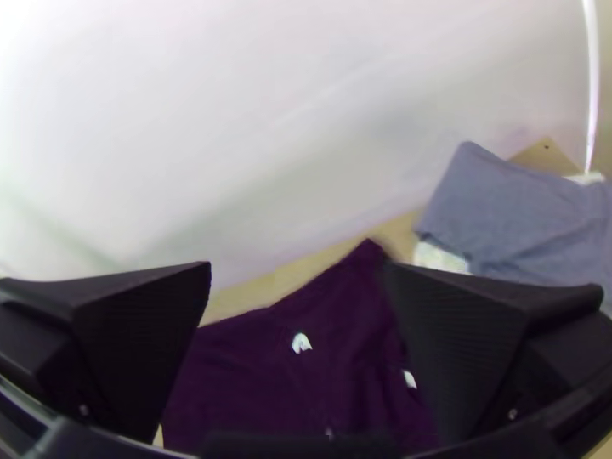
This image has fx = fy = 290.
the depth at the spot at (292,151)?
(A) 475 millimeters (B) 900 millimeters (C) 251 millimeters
(A) 475 millimeters

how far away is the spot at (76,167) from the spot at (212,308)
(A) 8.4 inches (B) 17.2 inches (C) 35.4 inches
(B) 17.2 inches

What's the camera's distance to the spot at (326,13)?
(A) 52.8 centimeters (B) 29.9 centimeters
(B) 29.9 centimeters

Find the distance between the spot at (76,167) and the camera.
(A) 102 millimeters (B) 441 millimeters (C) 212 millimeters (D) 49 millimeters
(B) 441 millimeters

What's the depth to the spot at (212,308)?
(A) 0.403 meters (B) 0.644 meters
(B) 0.644 meters

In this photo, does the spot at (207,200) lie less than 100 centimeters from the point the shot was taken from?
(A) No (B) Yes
(B) Yes

